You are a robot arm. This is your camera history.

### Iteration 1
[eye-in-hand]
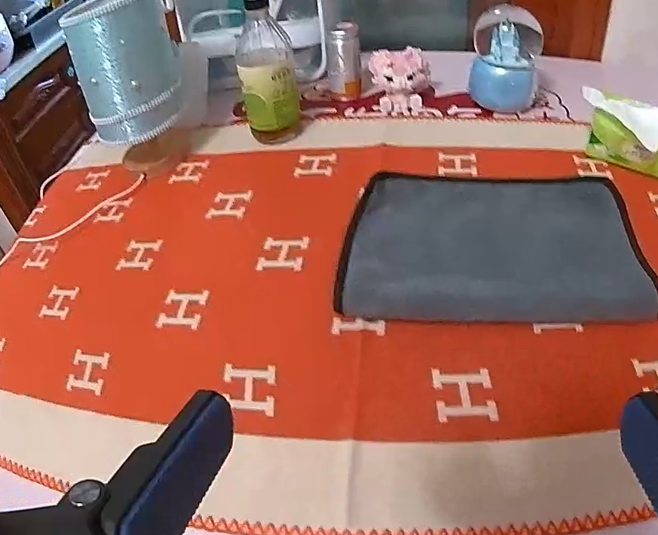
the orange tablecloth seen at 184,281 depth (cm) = 46.4
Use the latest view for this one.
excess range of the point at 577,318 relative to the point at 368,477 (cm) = 4.8
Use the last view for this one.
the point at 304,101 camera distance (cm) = 68.9

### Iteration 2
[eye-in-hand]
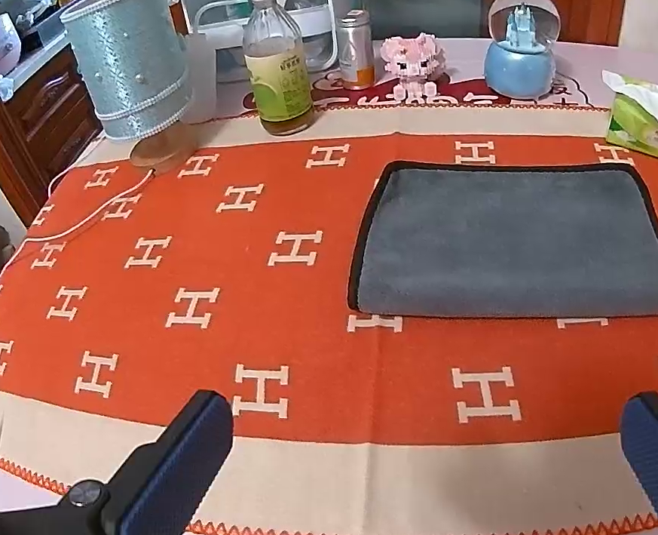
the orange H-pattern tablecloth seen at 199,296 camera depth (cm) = 43.6
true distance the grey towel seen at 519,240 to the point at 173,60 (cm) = 45.3
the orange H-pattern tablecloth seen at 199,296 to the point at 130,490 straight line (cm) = 36.9
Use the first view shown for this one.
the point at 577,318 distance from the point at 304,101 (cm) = 51.5
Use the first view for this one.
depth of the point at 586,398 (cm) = 31.6
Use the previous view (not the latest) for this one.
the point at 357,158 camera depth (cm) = 56.6
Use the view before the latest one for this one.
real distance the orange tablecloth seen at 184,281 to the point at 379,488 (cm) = 28.1
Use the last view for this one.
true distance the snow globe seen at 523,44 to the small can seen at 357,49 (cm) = 23.1
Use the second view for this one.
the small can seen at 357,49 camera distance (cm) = 60.8
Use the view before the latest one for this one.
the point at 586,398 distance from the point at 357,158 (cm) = 38.5
